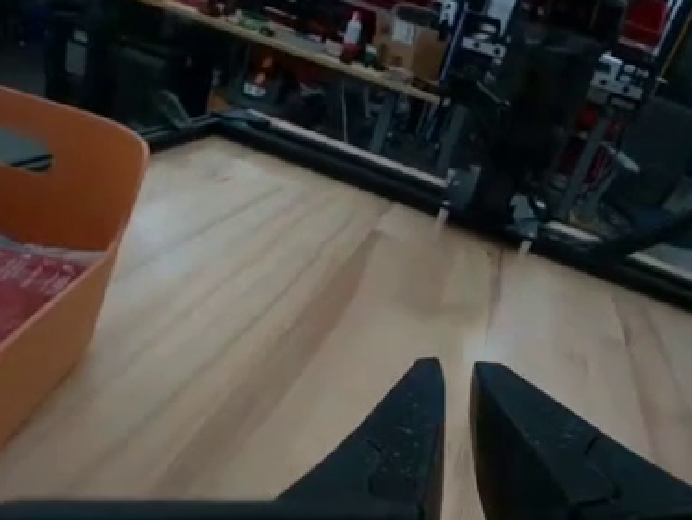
Prompt: From the wrist camera, does the basket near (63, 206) show up left or right of the gripper?
Response: Left

Prompt: Forward gap along the tool axis between gripper tips and the basket? No need to be exact.
Response: 22 cm

